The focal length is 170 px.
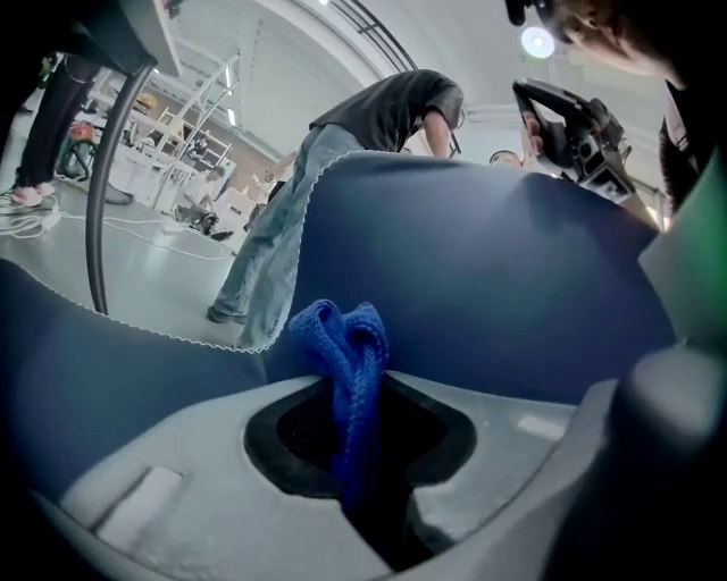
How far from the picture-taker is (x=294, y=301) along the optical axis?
0.558 feet

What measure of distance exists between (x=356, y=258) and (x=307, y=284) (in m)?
0.06

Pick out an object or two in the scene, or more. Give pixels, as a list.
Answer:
- cloth [342,340]

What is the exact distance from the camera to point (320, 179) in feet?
0.50

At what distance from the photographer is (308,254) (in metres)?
0.16

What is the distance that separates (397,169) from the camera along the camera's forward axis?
0.15 m

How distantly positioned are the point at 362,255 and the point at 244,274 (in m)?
0.72

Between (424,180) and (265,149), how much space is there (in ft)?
24.48

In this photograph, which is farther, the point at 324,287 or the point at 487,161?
the point at 487,161

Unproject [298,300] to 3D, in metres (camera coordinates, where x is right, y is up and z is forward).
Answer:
(-0.063, -0.013, 0.168)

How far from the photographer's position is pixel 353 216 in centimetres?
14.8

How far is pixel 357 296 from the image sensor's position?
5.69 inches

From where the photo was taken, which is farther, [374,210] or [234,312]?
[234,312]

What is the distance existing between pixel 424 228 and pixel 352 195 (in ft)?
0.24

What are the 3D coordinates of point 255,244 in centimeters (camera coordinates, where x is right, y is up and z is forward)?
(-43.6, 18.0, 63.4)

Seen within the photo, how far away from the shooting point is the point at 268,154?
15.804ft

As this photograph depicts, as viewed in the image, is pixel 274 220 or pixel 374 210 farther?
pixel 274 220

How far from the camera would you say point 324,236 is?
0.514ft
